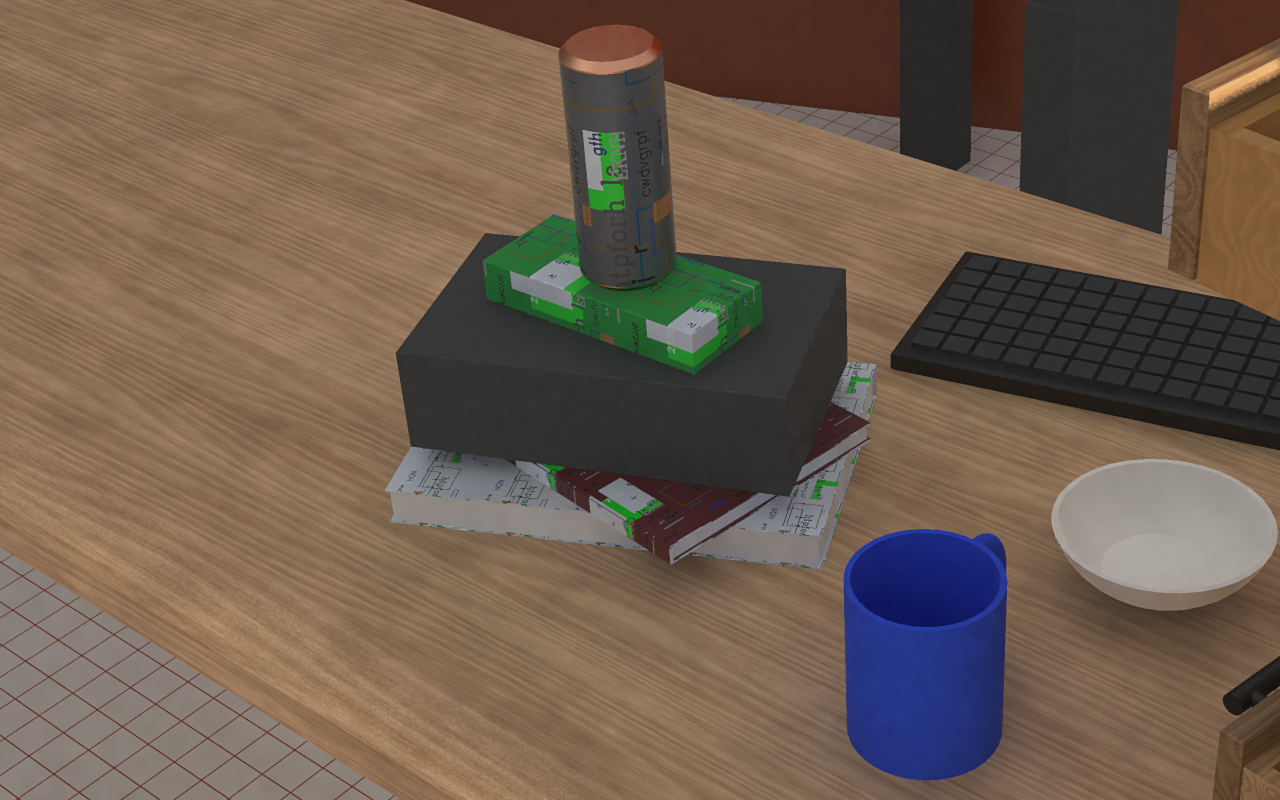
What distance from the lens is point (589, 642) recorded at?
42.44 inches

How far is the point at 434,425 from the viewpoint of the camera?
3.807 ft

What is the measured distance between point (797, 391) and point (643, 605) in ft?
0.454

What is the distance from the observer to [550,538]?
1151 mm

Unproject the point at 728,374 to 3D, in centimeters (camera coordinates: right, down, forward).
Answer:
(4.6, -1.3, 109.7)

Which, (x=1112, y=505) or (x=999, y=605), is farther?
(x=1112, y=505)

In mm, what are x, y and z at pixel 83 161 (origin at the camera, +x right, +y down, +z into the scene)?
(-420, -180, 1582)

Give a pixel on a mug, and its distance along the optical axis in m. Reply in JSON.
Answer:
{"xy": [925, 673], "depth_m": 0.942}

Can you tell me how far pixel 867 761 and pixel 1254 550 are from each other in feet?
0.787

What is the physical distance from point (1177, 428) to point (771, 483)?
0.830 feet

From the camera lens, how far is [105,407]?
129.6 centimetres

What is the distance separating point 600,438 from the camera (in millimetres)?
1128

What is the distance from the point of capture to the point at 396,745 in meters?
1.024

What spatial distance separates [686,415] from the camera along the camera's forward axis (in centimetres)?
110.1

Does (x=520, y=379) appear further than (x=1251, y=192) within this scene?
Yes

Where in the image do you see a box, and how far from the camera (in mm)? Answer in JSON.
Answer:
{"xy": [625, 397], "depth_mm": 1107}

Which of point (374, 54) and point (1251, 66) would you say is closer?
point (1251, 66)

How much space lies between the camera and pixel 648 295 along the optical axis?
1.119m

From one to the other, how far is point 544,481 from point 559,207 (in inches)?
14.20
